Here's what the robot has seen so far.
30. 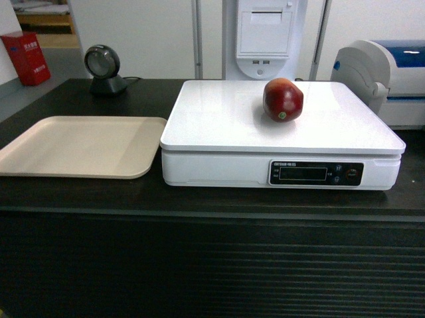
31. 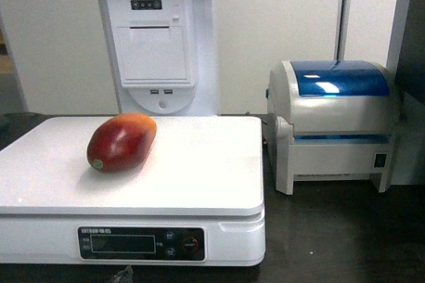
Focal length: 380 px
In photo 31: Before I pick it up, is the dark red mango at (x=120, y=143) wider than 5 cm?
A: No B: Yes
B
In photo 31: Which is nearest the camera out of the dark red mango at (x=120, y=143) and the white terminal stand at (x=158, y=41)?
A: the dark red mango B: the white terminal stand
A
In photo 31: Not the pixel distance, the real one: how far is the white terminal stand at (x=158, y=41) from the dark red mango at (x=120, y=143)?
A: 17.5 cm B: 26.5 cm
B
